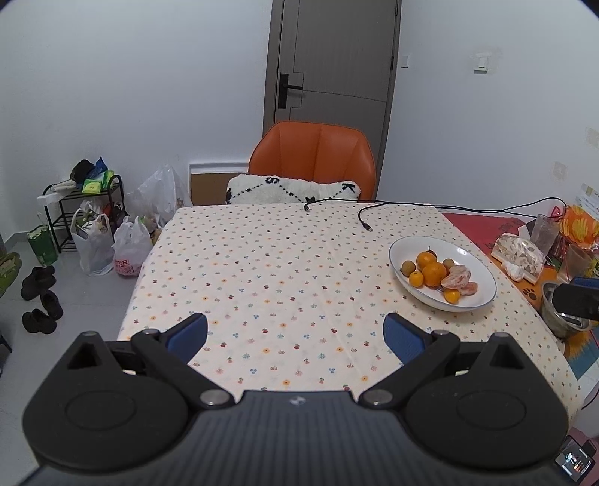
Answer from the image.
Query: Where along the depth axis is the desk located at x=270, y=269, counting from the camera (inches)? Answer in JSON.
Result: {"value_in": 17.5}
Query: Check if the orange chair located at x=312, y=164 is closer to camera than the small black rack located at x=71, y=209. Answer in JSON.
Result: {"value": true}
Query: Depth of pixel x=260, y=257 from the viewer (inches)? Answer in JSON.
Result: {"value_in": 18.6}
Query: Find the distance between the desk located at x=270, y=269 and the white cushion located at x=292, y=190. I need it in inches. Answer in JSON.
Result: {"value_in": 21.9}
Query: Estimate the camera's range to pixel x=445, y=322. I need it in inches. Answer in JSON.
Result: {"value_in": 14.3}
